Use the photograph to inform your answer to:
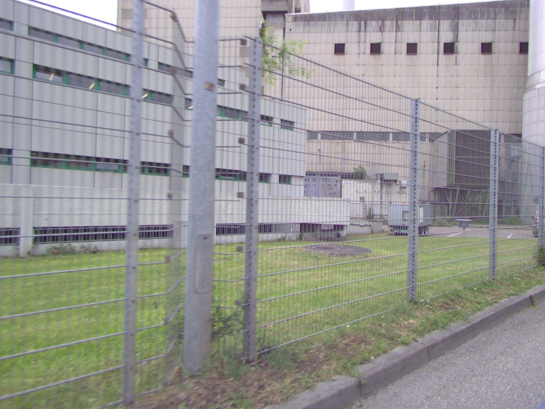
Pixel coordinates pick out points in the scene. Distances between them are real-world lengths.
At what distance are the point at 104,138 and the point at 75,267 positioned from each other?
10.7 meters

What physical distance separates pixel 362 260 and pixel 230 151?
622 inches

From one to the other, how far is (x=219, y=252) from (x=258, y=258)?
317cm

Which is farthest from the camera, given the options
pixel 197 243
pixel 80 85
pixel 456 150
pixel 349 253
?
pixel 456 150

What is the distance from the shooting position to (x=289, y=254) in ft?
35.5

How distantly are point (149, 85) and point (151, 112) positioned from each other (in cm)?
17

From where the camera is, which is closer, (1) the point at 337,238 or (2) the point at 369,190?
(1) the point at 337,238

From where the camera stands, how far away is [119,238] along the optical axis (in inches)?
1213

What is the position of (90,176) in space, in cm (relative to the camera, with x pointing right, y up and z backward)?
(-954, 144, -1914)

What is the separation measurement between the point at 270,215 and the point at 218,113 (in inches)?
696

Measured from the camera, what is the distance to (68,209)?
566 inches

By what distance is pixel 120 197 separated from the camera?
7.27 ft

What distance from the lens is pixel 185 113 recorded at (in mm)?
2606

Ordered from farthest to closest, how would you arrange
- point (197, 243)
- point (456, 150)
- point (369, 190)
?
point (369, 190) → point (456, 150) → point (197, 243)

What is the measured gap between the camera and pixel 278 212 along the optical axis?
2061 cm

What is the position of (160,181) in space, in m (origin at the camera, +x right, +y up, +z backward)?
(-6.62, 1.32, -21.29)

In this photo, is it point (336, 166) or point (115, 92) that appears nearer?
point (115, 92)

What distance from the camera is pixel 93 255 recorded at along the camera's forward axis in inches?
552

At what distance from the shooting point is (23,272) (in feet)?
33.3

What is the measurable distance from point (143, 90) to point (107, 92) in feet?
0.75

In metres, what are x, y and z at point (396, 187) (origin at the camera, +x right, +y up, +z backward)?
(15.74, 2.05, -43.96)

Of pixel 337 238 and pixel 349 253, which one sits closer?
pixel 349 253

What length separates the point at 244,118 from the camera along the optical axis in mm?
2747
